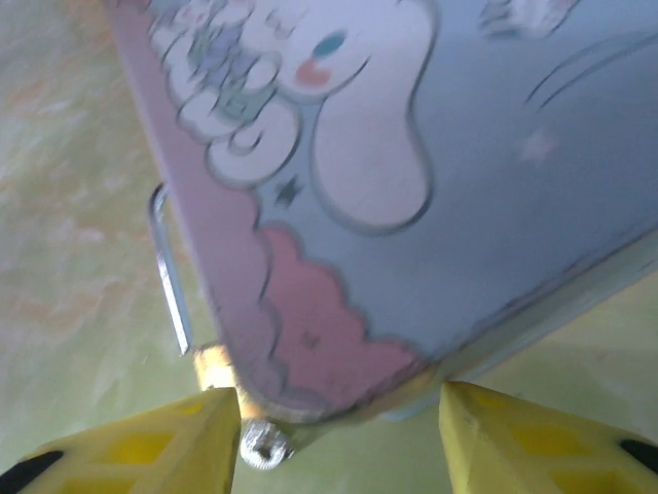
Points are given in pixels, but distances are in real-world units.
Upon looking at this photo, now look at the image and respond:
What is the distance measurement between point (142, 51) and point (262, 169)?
0.201ft

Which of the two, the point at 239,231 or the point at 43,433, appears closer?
the point at 239,231

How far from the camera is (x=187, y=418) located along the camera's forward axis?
2.94 inches

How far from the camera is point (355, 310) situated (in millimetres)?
67

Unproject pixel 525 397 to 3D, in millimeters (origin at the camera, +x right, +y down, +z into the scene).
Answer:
(55, 43, 113)

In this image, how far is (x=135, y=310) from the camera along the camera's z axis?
0.172 meters

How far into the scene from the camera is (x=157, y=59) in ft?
0.351

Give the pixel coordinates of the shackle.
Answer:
[168, 263]

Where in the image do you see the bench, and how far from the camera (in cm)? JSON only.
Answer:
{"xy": [370, 247], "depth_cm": 7.0}

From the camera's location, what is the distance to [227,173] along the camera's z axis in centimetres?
8.5

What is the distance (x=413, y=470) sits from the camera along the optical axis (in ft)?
0.377

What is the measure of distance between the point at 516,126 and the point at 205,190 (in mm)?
62

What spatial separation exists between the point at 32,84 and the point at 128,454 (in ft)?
1.050

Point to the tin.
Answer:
[432,206]

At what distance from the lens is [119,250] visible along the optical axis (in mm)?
190

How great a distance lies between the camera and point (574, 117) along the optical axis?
0.064 meters

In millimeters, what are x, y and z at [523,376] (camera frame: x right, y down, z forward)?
(56, 37, 115)

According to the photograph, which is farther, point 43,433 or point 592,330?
point 43,433

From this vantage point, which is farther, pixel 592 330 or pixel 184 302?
pixel 184 302

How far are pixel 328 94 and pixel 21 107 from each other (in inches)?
11.83
